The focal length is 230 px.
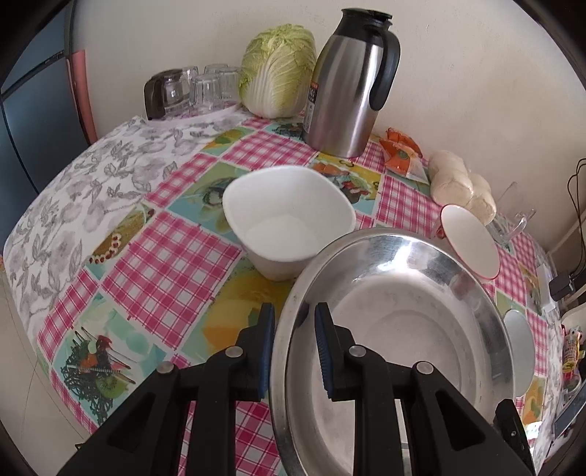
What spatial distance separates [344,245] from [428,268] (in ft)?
0.29

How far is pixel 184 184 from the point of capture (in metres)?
0.28

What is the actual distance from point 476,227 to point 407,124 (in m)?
0.33

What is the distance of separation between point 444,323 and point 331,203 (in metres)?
0.16

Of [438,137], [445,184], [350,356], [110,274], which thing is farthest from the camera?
[438,137]

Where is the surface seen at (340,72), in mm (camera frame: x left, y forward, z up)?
(-73, 254, 270)

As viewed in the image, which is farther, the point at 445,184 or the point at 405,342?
the point at 445,184

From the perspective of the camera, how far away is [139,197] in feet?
0.84

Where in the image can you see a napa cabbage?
(278,70)

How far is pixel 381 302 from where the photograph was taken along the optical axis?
158 mm

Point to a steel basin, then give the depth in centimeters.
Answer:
(403, 330), 15.1 centimeters

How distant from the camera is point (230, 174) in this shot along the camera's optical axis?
29.9cm

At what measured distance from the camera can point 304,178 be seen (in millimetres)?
228

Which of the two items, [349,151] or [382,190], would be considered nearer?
[382,190]

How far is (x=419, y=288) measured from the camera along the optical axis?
16.9cm

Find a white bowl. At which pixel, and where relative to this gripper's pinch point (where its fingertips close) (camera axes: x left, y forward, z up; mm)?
(286,220), offset (7, 131, 71)

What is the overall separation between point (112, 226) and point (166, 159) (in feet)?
0.48

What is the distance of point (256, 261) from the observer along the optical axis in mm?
183

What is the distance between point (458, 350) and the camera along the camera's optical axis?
0.15 m

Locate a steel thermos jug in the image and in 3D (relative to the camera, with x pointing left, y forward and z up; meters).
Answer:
(348, 84), at (-0.085, 0.264, 0.253)

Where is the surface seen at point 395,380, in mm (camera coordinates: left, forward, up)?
(-37, 65, -47)
